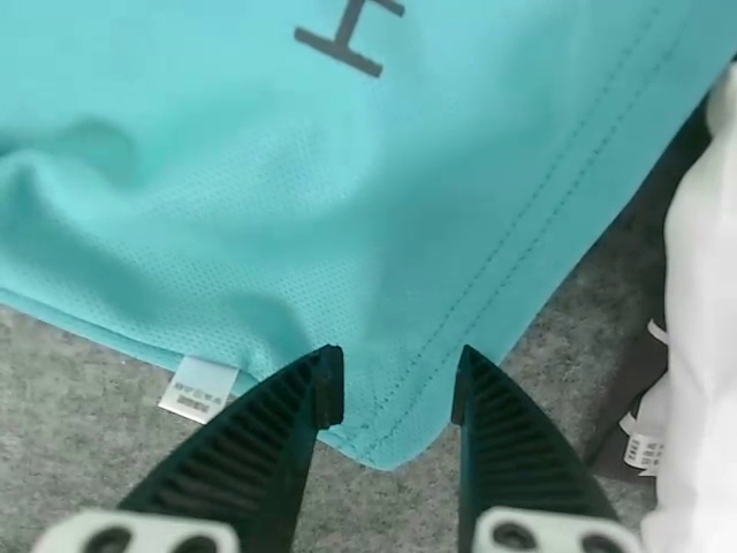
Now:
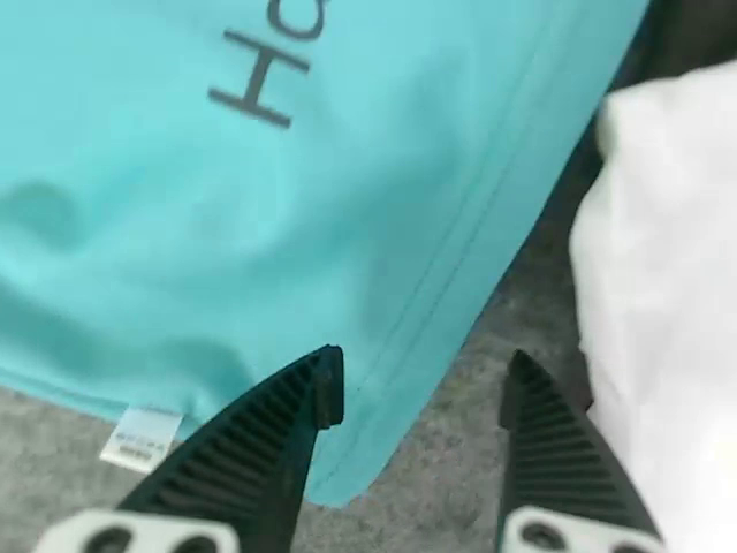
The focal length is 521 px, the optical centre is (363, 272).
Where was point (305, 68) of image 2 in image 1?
[400, 11]
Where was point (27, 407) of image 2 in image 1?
[76, 348]
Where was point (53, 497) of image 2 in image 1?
[97, 436]
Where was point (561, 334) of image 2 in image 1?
[630, 316]
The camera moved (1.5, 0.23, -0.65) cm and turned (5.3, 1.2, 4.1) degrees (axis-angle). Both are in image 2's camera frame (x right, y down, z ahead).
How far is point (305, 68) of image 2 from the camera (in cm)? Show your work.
In image 1: (400, 11)
Lens distortion: small
Without the rotation = (400, 11) rotated by (-5.3, -1.2, -4.1) degrees = (371, 67)
Parallax in x = 371 - 305 = 66 px
Pixels from centre = 371 - 363 = 8 px
Depth = (focal length × move right - pixels from centre × move ahead) / parallax = (521 × 1.5 - 8 × (-0.65)) / 66 = (781.5 - (-5.2)) / 66 = 786.7 / 66 = 11.9 cm
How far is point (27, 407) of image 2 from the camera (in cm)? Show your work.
In image 1: (76, 348)
Lens distortion: small
Without the rotation = (76, 348) rotated by (-5.3, -1.2, -4.1) degrees = (64, 421)
Parallax in x = 64 - 27 = 37 px
Pixels from centre = 64 - 363 = -299 px
Depth = (focal length × move right - pixels from centre × move ahead) / parallax = (521 × 1.5 - (-299) × (-0.65)) / 37 = (781.5 - 194.35) / 37 = 587.15 / 37 = 15.9 cm
